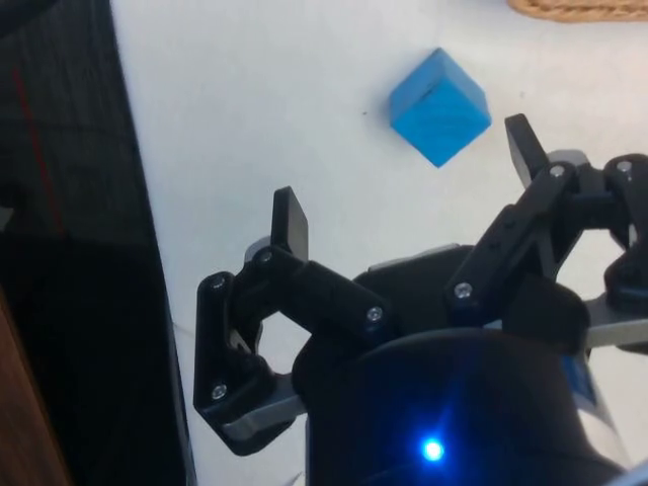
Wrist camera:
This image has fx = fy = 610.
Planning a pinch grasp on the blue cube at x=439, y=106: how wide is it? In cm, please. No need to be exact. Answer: 7cm.
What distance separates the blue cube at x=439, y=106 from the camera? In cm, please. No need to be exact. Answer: 41cm.
